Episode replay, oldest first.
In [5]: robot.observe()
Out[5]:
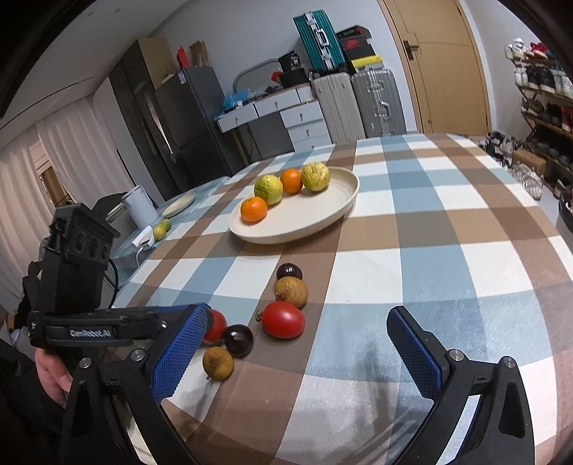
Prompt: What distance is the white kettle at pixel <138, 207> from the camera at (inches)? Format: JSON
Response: {"value_in": 38.1}

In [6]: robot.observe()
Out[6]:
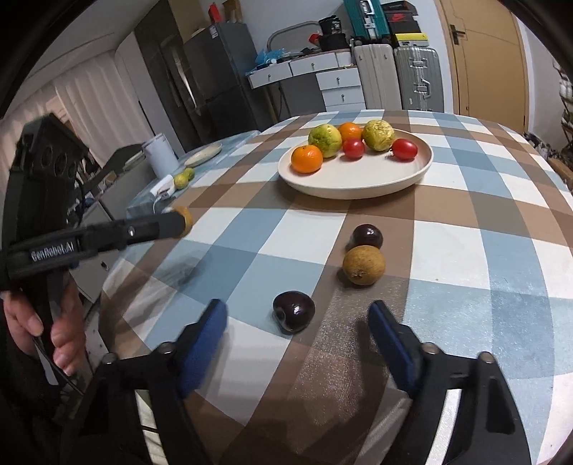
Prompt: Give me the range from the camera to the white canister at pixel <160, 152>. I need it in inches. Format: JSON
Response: {"value_in": 35.8}

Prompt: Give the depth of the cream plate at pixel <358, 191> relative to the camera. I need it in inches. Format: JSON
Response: {"value_in": 7.5}

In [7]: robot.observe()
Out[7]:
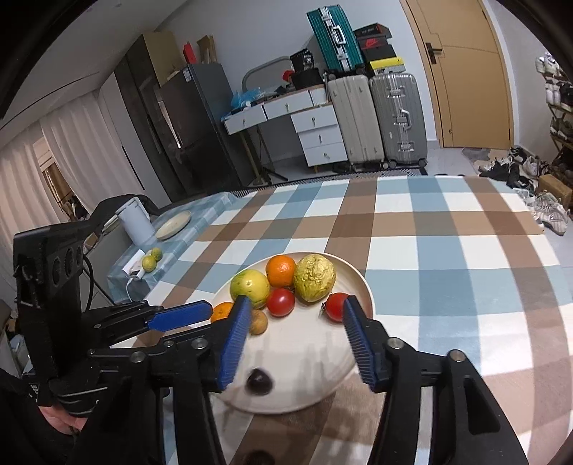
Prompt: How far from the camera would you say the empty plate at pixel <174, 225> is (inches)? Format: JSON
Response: {"value_in": 35.1}

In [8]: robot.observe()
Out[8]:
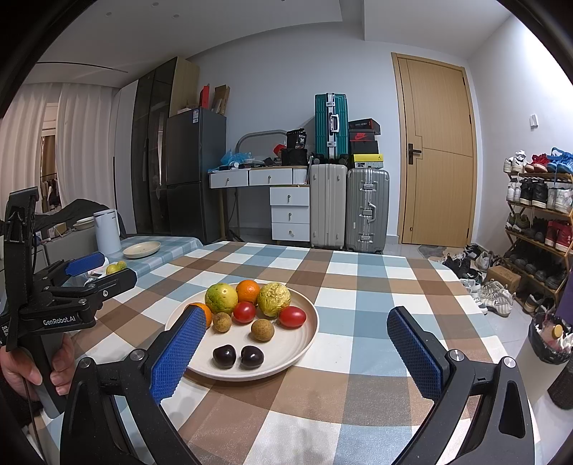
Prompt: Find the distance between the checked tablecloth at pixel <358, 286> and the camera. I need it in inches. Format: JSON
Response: {"value_in": 15.9}

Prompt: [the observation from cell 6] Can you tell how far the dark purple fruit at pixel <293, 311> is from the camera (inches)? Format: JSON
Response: {"value_in": 5.0}

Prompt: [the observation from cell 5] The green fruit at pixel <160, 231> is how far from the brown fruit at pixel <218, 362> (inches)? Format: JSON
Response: {"value_in": 29.5}

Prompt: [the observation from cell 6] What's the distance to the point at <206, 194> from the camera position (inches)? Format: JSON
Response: {"value_in": 13.7}

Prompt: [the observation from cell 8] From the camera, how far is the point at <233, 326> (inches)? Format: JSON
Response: {"value_in": 11.1}

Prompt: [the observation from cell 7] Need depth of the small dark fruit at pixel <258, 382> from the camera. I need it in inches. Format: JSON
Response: {"value_in": 6.8}

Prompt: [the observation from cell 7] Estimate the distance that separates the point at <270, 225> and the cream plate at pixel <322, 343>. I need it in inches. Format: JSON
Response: {"value_in": 10.8}

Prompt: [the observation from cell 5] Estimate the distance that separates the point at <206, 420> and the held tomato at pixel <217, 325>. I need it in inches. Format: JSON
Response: {"value_in": 3.3}

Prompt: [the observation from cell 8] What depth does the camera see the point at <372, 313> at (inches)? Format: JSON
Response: {"value_in": 12.4}

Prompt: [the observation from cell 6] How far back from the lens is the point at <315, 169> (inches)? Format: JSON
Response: {"value_in": 10.8}

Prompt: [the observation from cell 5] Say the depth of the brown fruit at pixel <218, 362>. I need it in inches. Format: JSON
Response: {"value_in": 5.6}

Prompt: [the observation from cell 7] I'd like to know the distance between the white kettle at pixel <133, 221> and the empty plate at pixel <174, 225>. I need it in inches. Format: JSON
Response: {"value_in": 11.1}

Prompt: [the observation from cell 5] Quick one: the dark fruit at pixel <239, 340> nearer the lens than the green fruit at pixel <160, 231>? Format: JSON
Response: {"value": true}

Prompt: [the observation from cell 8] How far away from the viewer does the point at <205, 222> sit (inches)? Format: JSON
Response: {"value_in": 87.6}

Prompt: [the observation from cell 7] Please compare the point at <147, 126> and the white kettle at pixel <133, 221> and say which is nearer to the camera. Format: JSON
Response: {"value": "white kettle at pixel <133, 221>"}

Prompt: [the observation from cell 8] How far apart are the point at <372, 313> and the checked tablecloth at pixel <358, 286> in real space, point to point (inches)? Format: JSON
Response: {"value_in": 3.6}

